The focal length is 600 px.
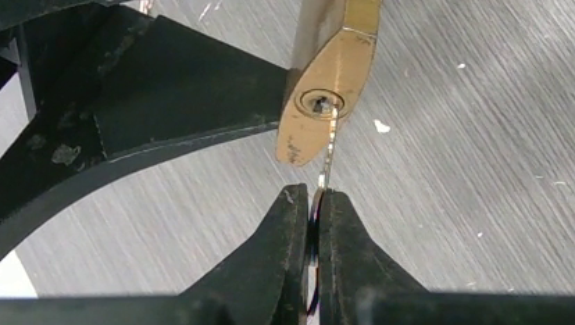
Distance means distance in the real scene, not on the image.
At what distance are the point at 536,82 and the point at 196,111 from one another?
18.1 centimetres

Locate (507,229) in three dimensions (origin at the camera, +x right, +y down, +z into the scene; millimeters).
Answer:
(120, 36, 322)

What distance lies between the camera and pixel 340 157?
379 millimetres

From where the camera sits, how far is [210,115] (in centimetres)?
19.5

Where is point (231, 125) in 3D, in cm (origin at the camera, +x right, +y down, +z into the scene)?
(-1.8, -1.2, 19.5)

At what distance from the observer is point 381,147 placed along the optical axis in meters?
0.36

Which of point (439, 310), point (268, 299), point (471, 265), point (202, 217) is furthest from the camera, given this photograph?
point (202, 217)

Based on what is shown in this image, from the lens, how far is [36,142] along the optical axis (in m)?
0.18

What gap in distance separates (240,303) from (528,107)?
25.5 cm

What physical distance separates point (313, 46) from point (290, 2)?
224 mm

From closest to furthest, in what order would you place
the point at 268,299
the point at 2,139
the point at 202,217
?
the point at 268,299 → the point at 202,217 → the point at 2,139

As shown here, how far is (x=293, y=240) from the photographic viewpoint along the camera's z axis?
0.349 ft

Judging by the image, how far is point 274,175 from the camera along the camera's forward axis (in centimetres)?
42.0

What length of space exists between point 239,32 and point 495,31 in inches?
6.87

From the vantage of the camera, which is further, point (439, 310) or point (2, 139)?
point (2, 139)

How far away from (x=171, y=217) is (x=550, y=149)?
0.32m

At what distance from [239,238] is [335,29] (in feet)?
1.10

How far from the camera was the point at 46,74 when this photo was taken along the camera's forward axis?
0.609 feet

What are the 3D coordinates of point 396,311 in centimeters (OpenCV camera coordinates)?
(0.6, 0.8, 3.4)

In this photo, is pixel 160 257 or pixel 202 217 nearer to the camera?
pixel 202 217

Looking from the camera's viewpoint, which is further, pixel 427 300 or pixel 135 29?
pixel 135 29

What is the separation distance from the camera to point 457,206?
33.7cm

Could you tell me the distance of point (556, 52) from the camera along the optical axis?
279 millimetres
